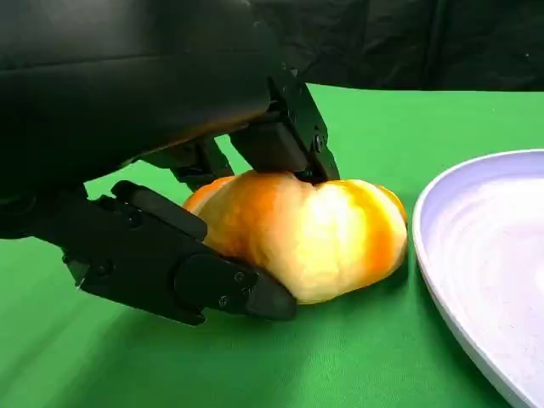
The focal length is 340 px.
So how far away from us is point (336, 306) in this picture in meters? It's about 0.143 m away.
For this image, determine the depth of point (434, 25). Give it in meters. Looks like 0.619 m.
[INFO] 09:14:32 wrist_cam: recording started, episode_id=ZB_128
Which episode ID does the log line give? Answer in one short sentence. The episode ID is ZB_128.
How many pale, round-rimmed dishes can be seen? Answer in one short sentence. There is one pale dish in view.
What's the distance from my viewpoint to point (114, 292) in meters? Maybe 0.080 m.
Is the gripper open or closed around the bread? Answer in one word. Closed
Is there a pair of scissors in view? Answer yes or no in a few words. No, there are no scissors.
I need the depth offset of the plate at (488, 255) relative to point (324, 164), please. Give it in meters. The plate at (488, 255) is 0.027 m farther back.
